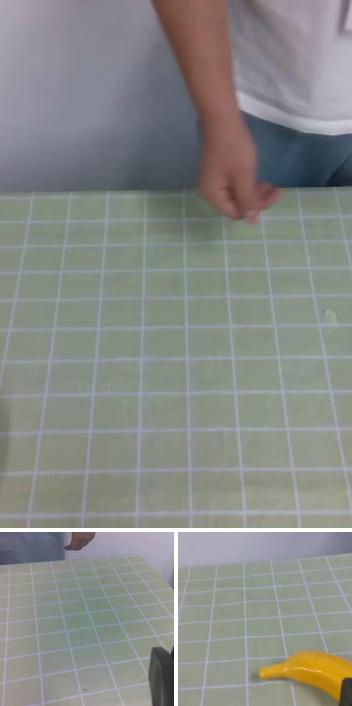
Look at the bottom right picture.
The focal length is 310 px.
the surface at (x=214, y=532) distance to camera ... 60.2 centimetres
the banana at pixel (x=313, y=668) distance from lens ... 31.8 centimetres
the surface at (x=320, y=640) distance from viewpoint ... 40.0 centimetres
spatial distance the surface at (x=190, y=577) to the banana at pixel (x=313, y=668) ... 31.5 centimetres
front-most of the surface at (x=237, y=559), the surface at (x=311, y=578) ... the surface at (x=311, y=578)
